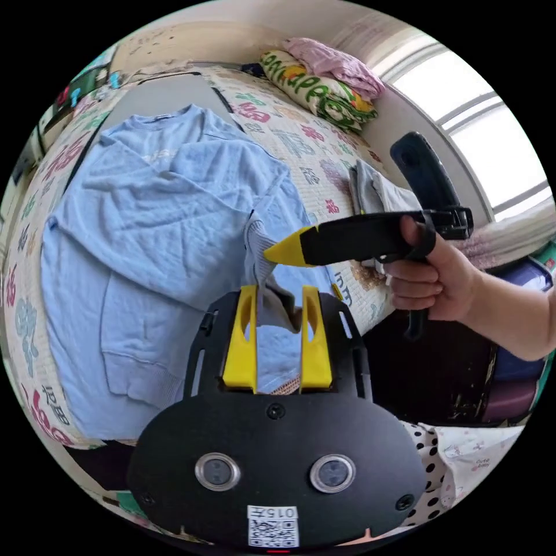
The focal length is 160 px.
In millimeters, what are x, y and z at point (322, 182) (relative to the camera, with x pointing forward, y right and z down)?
(452, 130, -322)

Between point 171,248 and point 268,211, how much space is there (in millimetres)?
197

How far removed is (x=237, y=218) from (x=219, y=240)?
5.6 centimetres

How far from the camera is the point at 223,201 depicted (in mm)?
270

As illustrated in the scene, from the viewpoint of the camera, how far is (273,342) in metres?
0.253

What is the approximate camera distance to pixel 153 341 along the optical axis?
7.05 inches

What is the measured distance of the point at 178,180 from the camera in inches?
9.13

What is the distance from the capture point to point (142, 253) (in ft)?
0.642

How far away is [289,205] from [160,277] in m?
0.300

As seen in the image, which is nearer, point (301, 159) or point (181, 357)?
point (181, 357)

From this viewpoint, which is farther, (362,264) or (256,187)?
(362,264)

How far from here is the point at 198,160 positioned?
24.9 cm

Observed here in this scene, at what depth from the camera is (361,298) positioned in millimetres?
400

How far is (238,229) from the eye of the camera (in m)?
0.273

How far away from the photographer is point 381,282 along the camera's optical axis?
0.458 m

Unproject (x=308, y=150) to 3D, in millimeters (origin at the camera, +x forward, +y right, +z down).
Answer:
(485, 103, -497)

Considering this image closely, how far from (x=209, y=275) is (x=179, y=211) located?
0.130m

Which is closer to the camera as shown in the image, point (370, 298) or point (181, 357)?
point (181, 357)

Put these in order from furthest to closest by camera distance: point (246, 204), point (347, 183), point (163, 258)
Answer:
point (347, 183), point (246, 204), point (163, 258)

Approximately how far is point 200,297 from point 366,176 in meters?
0.633

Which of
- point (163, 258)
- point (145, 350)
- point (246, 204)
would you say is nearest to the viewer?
point (145, 350)

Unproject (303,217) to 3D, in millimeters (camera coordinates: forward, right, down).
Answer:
(361, 52, -153)

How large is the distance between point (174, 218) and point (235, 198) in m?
0.120
